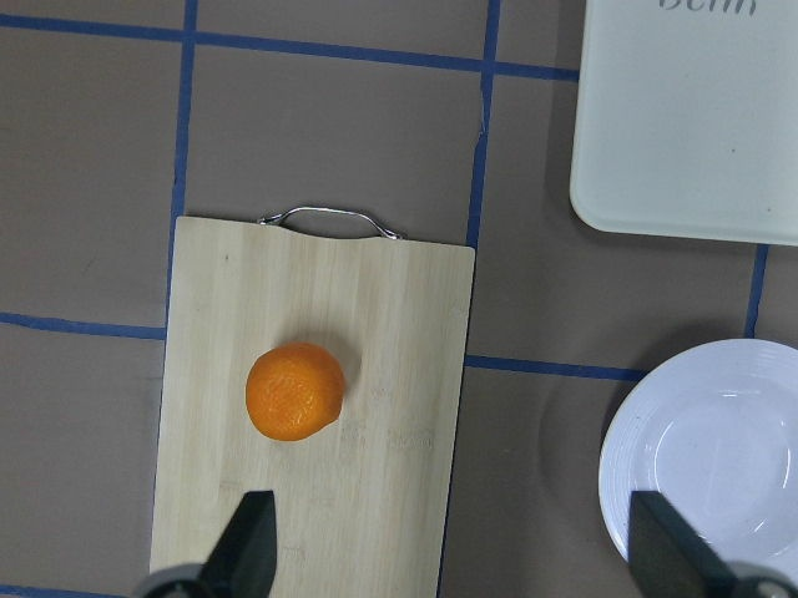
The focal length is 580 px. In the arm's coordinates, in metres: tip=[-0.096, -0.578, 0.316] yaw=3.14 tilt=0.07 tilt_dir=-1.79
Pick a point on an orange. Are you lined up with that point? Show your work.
Orange: pixel (294, 380)
Going straight down, the gripper lands at: (414, 354)
Offset right in the picture ~ -0.087 m
Offset up in the picture ~ -0.007 m
Picture right, in the arm's axes = (cos(yaw), sin(yaw)) = (cos(3.14), sin(3.14)) = (-1.000, 0.002)
Picture up, in the arm's axes = (-sin(yaw), cos(yaw)) = (-0.002, -1.000)
Move = offset right * picture right + offset up * picture up = -0.087 * (-1.000, 0.002) + (-0.007) * (-0.002, -1.000) = (0.087, 0.007) m
Target = tip + move = (-0.096, -0.578) + (0.087, 0.007) = (-0.009, -0.571) m
Distance to move = sqrt(0.087**2 + 0.007**2) = 0.087 m
Lined up (within 0.02 m)? 0.087 >= 0.02, so no
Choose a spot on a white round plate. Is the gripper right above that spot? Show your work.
White round plate: pixel (705, 432)
Going straight down, the gripper lands at: (414, 354)
Offset right in the picture ~ 0.241 m
Offset up in the picture ~ -0.072 m
Picture right, in the arm's axes = (cos(yaw), sin(yaw)) = (cos(3.14), sin(3.14)) = (-1.000, 0.002)
Picture up, in the arm's axes = (-sin(yaw), cos(yaw)) = (-0.002, -1.000)
Move = offset right * picture right + offset up * picture up = 0.241 * (-1.000, 0.002) + (-0.072) * (-0.002, -1.000) = (-0.241, 0.072) m
Target = tip + move = (-0.096, -0.578) + (-0.241, 0.072) = (-0.337, -0.506) m
Distance to move = sqrt((-0.241)**2 + 0.072**2) = 0.252 m
Lined up (within 0.02 m)? 0.252 >= 0.02, so no
